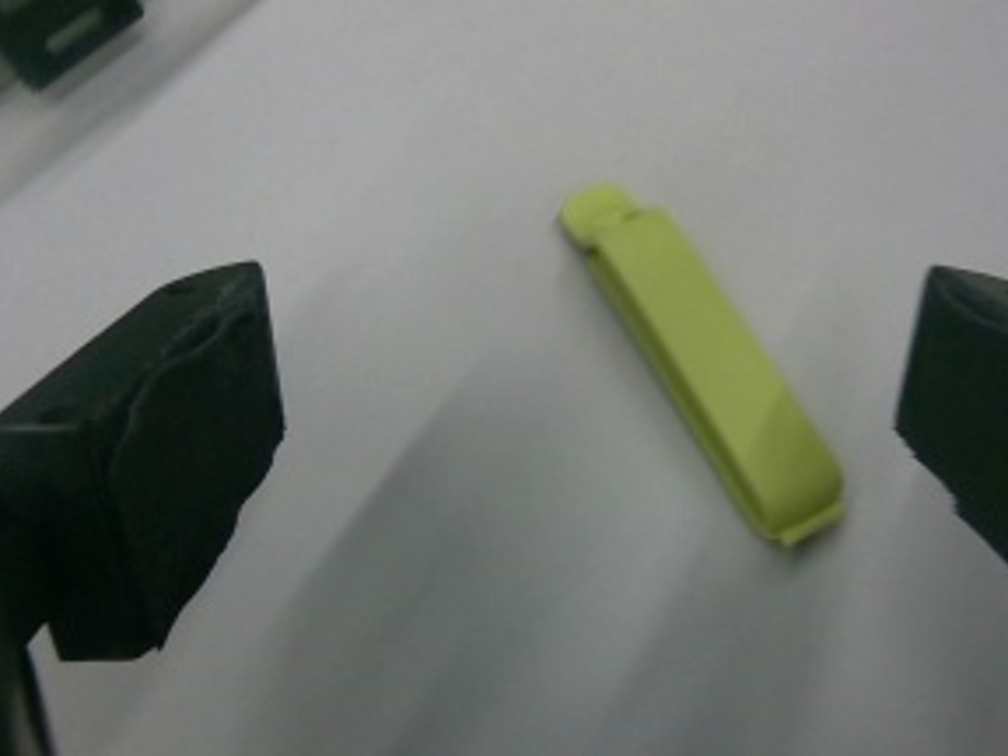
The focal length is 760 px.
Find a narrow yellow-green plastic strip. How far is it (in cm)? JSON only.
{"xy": [757, 435], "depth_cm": 10.9}
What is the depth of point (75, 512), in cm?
6.4
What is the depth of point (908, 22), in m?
0.161
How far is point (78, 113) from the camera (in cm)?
15.1
